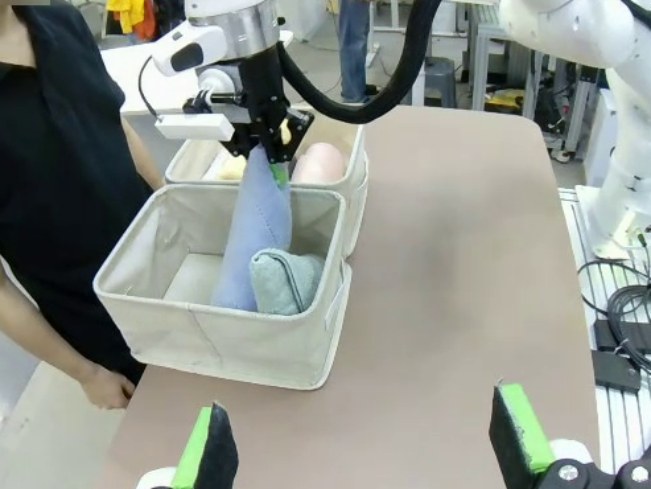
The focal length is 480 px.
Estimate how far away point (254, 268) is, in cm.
47.4
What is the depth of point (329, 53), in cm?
359.8
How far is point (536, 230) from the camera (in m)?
0.73
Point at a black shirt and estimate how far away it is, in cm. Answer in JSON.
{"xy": [12, 156], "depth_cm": 52.7}
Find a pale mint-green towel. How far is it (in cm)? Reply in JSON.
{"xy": [284, 279], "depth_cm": 49.5}
